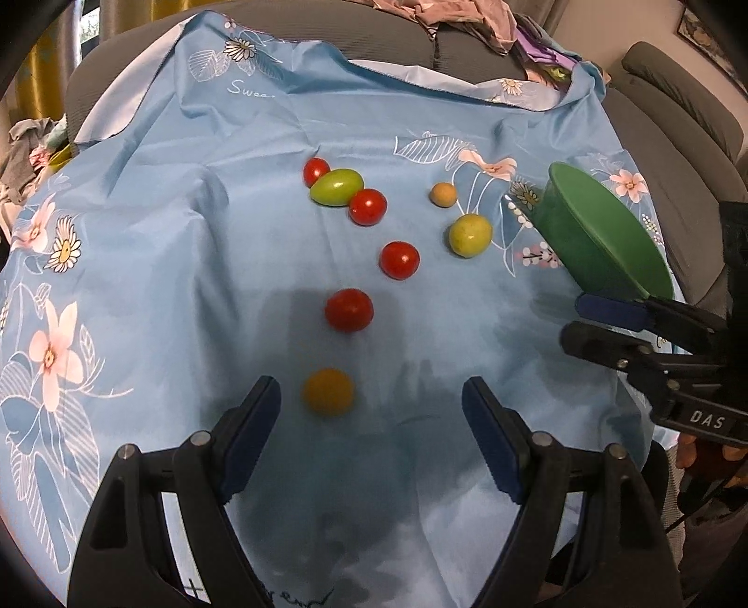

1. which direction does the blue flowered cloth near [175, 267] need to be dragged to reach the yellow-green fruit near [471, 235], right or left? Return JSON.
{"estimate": "right"}
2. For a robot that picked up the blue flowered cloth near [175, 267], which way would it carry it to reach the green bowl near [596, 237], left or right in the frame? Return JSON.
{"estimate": "right"}
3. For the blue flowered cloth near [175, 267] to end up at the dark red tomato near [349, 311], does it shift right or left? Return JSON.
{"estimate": "right"}
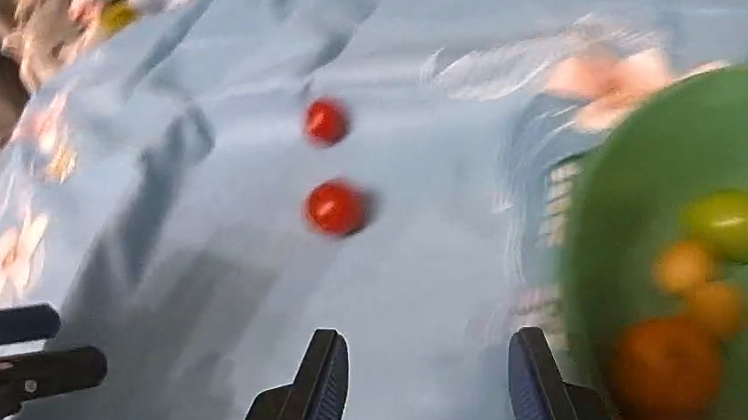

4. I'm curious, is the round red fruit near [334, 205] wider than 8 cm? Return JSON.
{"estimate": false}
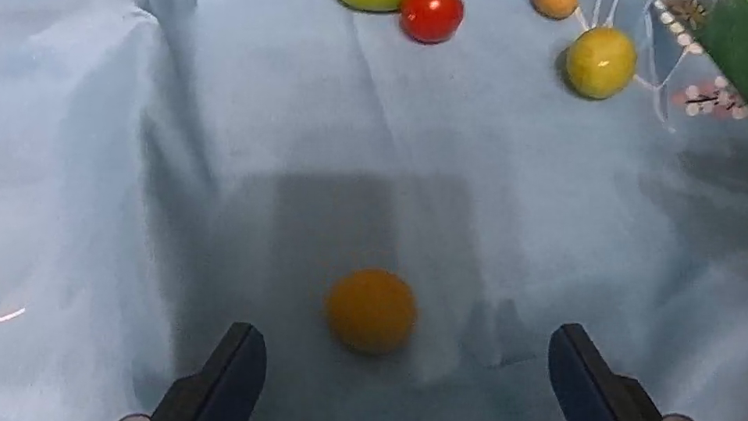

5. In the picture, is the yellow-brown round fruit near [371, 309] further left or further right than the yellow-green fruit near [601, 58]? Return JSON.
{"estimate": "left"}
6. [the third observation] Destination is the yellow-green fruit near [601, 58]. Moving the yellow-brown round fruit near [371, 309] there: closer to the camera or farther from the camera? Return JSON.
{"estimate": "farther"}
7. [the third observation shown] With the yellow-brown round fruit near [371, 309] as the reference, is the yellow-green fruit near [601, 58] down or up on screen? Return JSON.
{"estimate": "up"}
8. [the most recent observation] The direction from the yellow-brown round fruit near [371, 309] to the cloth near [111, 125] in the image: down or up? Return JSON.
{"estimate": "up"}
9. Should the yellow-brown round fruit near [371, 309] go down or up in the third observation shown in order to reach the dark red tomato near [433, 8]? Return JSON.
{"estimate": "up"}
